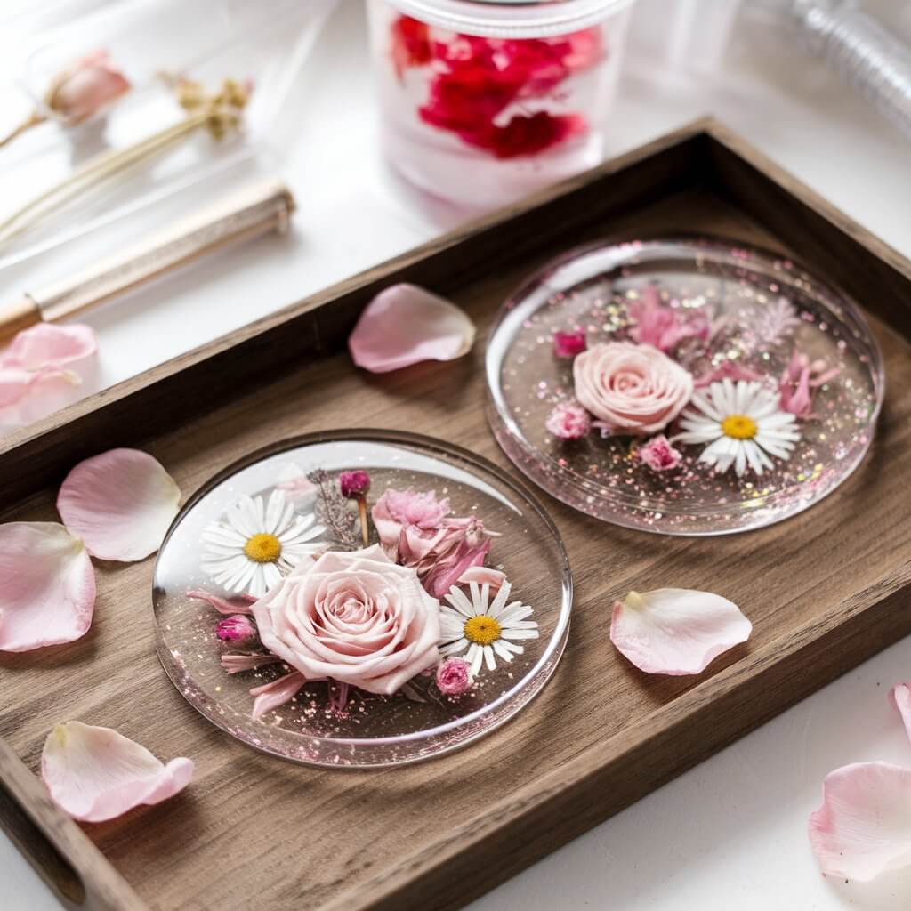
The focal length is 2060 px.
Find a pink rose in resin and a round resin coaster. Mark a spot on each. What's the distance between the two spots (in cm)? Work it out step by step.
Pink rose in resin: at (351, 621), depth ≈ 48.2 cm
Round resin coaster: at (357, 601), depth ≈ 48.6 cm
Difference in the image plane ≈ 0.5 cm
Depth difference = 48.6 − 48.2 = 0.4 cm
Straight-line distance = √(difference in the image plane² + depth difference²) = √(0.5² + 0.4²) = 0.6 cm
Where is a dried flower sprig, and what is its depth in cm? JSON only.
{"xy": [334, 509], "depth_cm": 51.4}
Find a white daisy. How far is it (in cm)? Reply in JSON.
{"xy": [738, 426], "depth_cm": 54.0}
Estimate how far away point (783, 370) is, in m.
0.556
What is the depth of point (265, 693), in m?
0.482
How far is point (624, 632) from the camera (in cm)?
49.5
